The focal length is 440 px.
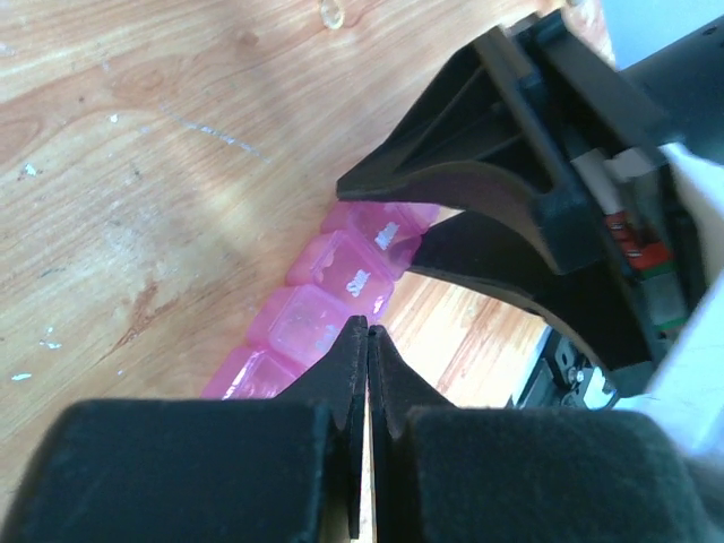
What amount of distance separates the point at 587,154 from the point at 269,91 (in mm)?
124

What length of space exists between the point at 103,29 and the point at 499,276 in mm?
159

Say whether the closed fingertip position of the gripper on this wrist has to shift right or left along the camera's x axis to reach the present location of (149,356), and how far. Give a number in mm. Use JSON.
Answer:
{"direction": "left", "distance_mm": 73}

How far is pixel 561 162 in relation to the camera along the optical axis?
0.304 ft

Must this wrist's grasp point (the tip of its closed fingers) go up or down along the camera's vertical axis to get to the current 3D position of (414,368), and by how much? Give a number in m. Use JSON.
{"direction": "down", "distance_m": 0.031}

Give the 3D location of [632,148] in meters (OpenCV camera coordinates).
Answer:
(0.056, -0.027, 0.093)

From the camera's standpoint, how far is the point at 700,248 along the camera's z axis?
0.093 metres

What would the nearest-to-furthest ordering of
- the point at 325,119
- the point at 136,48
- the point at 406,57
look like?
the point at 136,48 < the point at 325,119 < the point at 406,57

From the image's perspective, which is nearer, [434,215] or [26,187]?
[26,187]

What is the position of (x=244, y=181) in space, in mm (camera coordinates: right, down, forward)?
(-48, -37, 172)

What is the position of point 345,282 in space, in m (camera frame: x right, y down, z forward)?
(-0.009, 0.003, 0.177)

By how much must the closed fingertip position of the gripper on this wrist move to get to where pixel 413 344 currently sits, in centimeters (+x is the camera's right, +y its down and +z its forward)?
(2.5, 1.8, 8.8)

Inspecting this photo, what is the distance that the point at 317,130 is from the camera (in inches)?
7.71

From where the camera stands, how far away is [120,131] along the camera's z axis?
0.142 metres

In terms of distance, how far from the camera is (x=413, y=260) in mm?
203

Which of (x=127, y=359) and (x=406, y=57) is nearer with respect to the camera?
(x=127, y=359)

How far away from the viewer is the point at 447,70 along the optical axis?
0.160 meters

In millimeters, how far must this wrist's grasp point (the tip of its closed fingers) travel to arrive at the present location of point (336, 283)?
32

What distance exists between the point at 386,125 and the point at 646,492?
0.215m

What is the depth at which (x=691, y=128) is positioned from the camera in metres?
0.107

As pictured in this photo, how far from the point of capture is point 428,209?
210mm

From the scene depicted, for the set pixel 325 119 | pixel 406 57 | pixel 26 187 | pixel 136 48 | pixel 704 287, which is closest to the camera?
pixel 704 287

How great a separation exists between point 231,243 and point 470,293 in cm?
15.8

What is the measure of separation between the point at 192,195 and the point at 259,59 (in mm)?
64

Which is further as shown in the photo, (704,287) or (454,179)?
(454,179)

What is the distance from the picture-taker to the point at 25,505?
30mm

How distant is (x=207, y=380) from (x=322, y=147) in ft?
0.359
